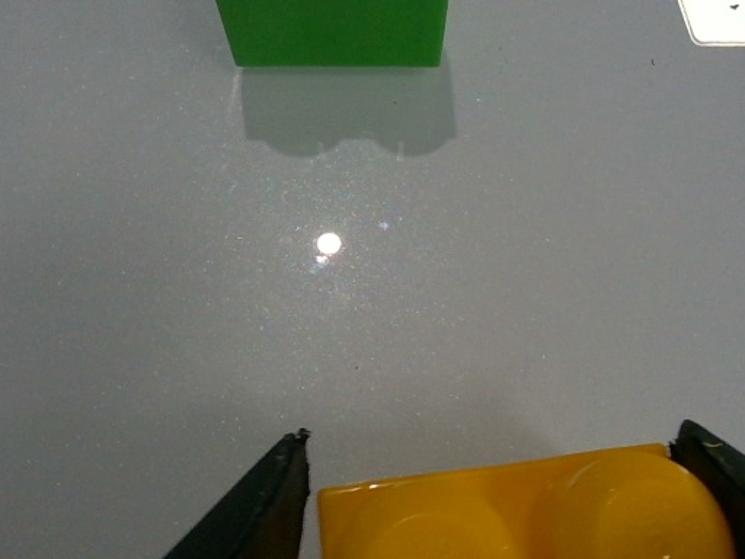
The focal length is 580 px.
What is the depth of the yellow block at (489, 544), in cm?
7.9
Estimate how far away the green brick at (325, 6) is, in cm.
15.4
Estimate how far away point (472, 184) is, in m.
0.172
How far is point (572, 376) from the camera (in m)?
0.152
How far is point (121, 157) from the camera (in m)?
0.166
